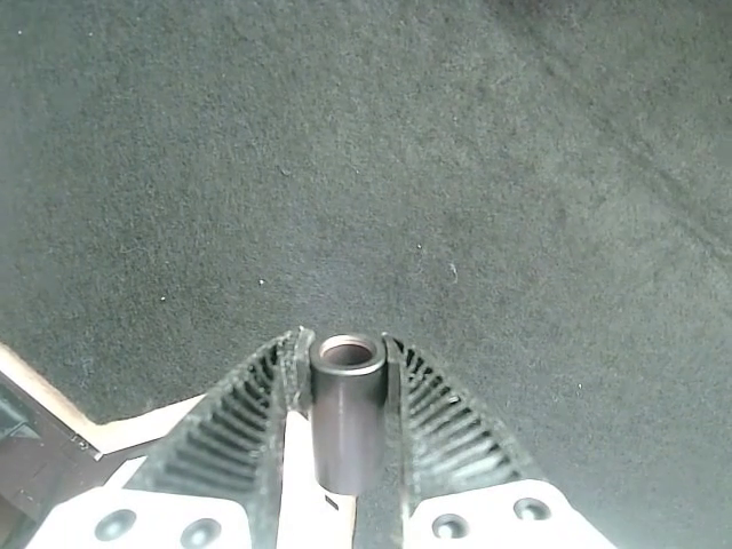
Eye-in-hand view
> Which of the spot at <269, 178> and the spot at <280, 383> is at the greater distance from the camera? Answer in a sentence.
Comparing the spot at <280, 383> and the spot at <269, 178>, the more distant object is the spot at <269, 178>.
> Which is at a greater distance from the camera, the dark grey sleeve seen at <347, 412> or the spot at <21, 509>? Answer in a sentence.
In this photo, of the dark grey sleeve seen at <347, 412> and the spot at <21, 509>, the more distant one is the spot at <21, 509>.
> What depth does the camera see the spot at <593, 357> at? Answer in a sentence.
The photo places the spot at <593, 357> at a depth of 26.9 cm.
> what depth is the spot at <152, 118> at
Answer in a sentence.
The distance from the camera to the spot at <152, 118> is 22.9 cm.
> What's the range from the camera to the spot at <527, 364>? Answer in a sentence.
The scene depth at the spot at <527, 364> is 26.3 cm.
